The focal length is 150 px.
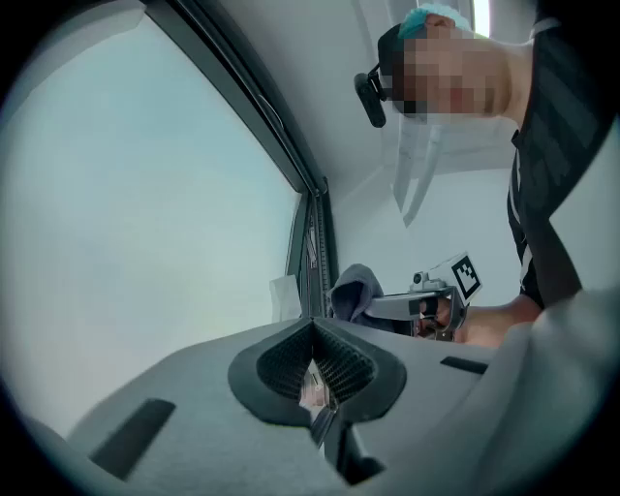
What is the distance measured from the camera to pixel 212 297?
0.250m

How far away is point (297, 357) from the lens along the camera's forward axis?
0.274 feet

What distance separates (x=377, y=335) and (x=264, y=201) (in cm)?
42.7

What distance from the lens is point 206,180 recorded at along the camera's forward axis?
0.235 metres

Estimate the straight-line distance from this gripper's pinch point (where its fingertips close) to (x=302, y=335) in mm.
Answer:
26

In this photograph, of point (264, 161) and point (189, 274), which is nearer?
point (189, 274)

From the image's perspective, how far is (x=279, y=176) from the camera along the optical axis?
472 millimetres

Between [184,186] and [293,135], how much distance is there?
0.300 metres

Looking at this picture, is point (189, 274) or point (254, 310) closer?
point (189, 274)

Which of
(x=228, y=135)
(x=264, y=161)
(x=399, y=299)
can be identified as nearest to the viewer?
(x=399, y=299)

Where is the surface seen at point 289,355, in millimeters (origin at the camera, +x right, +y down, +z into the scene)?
(-13, 65, 76)

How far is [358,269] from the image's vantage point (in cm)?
19.2

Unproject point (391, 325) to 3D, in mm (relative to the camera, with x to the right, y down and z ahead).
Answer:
(123, 118, 191)

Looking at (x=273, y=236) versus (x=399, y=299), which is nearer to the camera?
(x=399, y=299)

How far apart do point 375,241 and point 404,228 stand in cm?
11.2

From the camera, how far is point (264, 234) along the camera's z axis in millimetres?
416

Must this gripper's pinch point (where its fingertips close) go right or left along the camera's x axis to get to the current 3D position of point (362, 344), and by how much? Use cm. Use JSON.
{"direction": "right", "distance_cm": 1.9}

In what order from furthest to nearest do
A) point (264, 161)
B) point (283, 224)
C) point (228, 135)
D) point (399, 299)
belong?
point (283, 224), point (264, 161), point (228, 135), point (399, 299)

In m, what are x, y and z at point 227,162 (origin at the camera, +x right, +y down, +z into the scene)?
(-0.188, -0.192, 0.275)

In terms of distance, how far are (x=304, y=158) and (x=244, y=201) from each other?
22.8 centimetres

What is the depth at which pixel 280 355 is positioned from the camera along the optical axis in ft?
0.229

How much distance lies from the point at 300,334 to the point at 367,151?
0.651 metres

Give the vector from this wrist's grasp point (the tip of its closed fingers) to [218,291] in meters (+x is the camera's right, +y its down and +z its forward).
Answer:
(-0.196, 0.036, 0.153)

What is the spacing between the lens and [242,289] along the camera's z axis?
1.062 feet

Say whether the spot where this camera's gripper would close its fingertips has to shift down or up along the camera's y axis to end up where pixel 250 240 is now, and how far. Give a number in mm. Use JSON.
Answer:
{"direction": "up", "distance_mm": 71}

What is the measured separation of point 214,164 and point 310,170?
0.305 m

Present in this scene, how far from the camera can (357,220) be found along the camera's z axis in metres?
0.524
